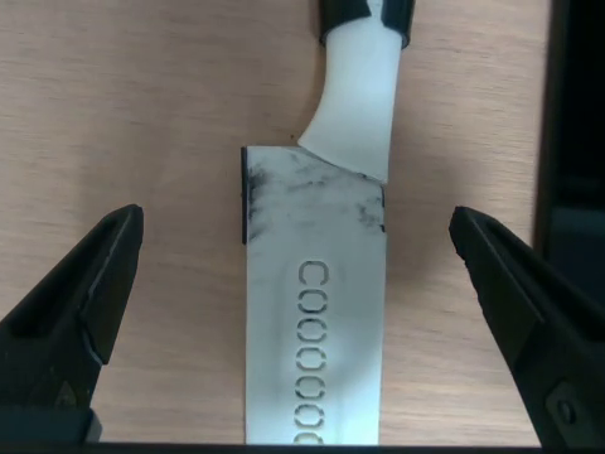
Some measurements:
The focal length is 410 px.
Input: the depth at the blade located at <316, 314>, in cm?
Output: 13.9
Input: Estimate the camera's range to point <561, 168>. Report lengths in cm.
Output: 16.4
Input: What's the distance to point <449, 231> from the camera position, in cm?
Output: 15.8
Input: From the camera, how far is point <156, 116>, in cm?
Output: 14.5
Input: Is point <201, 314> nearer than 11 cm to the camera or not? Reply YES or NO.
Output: NO
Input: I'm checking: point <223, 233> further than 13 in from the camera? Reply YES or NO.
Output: NO
